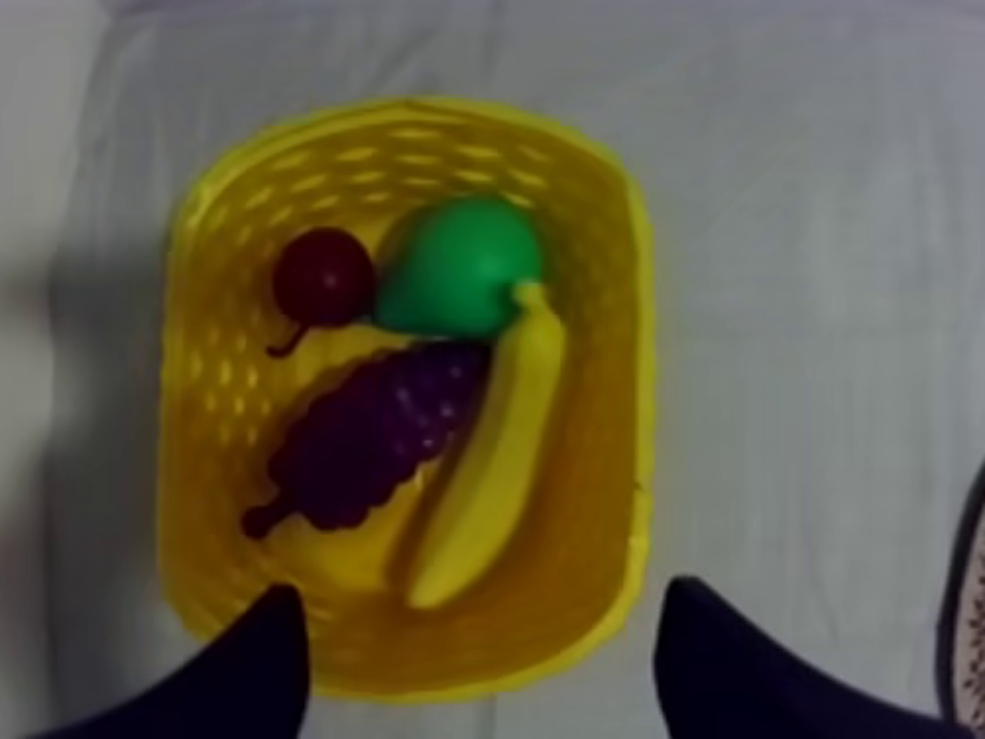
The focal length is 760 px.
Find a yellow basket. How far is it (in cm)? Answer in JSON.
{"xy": [396, 122], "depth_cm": 30.4}
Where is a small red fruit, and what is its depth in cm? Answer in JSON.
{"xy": [321, 278], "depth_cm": 34.3}
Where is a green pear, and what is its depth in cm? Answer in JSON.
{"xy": [464, 266], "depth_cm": 33.6}
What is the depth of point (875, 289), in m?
0.370
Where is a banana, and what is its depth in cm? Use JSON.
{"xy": [484, 462], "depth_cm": 33.6}
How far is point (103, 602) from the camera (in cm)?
41.8
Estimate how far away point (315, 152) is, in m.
0.313
